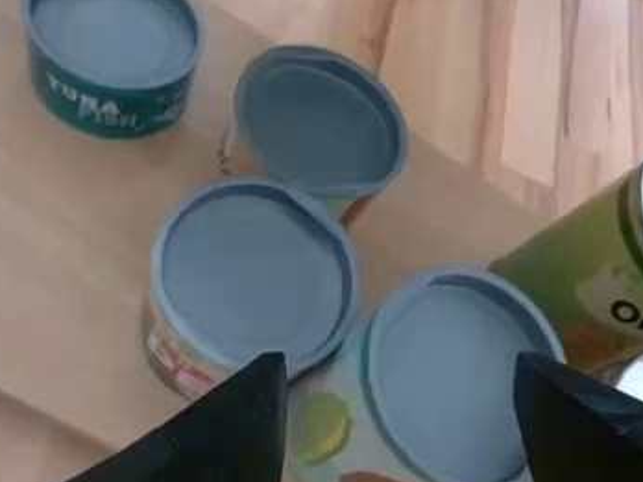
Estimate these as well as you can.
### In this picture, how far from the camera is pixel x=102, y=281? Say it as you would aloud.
Twenty-two centimetres.

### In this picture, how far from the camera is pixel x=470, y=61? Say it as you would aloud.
Forty-one centimetres.

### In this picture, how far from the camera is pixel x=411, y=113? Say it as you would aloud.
Thirty-seven centimetres.

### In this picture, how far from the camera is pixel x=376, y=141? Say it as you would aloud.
Twenty-one centimetres.

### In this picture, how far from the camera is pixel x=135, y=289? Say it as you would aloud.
Twenty-three centimetres.

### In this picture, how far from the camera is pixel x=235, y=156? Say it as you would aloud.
Twenty centimetres.

